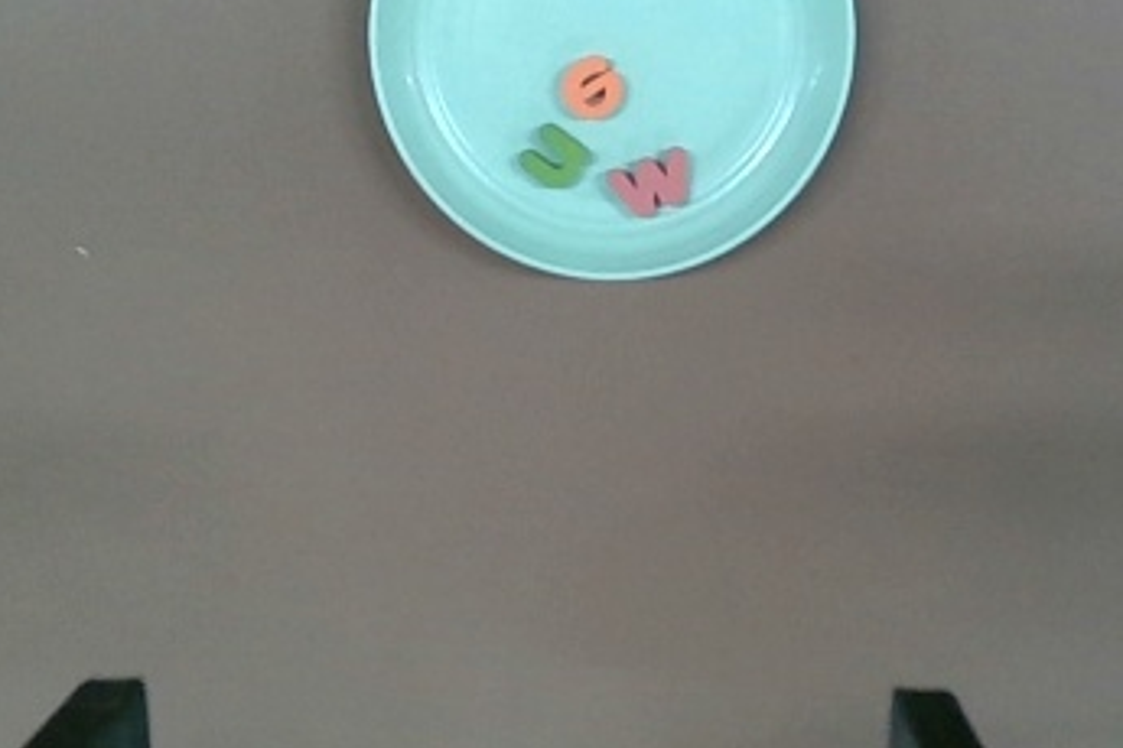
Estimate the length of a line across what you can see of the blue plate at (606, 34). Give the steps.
Real size ≈ 19.8 cm
Opposite edges: (369, 34), (854, 34)
Apparent size = 854 - 369 = 485 px
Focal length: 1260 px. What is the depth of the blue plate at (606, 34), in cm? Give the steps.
Depth = focal length × real size / apparent size = 1260 × 19.8 / 485 = 51.4 cm
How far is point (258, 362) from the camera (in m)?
0.569
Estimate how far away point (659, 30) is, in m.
0.533
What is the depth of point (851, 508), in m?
0.587
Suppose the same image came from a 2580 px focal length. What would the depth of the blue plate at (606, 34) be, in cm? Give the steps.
Depth = focal length × real size / apparent size = 2580 × 19.8 / 485 = 105.3 cm
